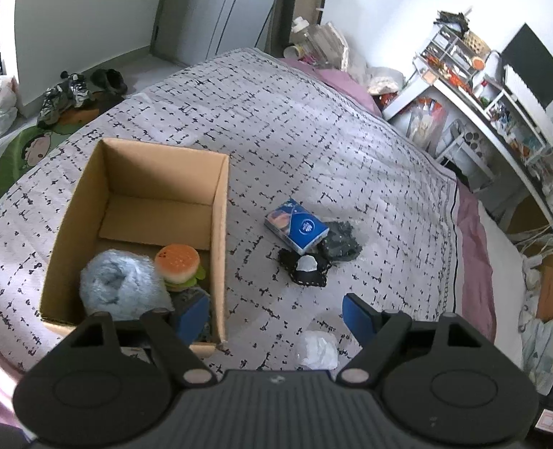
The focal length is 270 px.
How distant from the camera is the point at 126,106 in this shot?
378 mm

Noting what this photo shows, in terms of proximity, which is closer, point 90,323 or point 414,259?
point 90,323

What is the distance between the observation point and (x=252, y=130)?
0.461 metres

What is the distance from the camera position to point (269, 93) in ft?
1.807

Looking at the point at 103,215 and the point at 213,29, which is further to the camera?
the point at 213,29

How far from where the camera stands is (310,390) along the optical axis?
5.3 centimetres

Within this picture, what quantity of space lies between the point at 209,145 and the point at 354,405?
41.2 centimetres

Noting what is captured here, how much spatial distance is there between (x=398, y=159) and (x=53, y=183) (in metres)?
0.697

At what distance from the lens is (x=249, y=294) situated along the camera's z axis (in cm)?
29.9

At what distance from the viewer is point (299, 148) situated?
0.477 m

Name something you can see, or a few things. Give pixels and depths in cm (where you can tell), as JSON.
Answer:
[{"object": "blue tissue pack", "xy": [297, 227], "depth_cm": 33.6}, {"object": "fluffy blue plush", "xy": [117, 281], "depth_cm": 20.3}, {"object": "green rug", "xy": [20, 152]}, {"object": "black stitched pouch", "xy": [306, 271], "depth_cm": 30.8}, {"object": "burger plush", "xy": [177, 262], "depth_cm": 25.4}, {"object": "cardboard box", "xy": [222, 209], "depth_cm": 23.9}]

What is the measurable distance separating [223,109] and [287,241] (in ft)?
0.962

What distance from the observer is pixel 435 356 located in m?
0.059

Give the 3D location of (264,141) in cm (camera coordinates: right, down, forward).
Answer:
(-2.1, -14.5, 45.4)

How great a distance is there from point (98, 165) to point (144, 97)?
0.235m

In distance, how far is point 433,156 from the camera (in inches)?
39.40

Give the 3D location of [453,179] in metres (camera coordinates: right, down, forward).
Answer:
(0.525, -0.137, 0.666)

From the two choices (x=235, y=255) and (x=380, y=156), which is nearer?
(x=235, y=255)
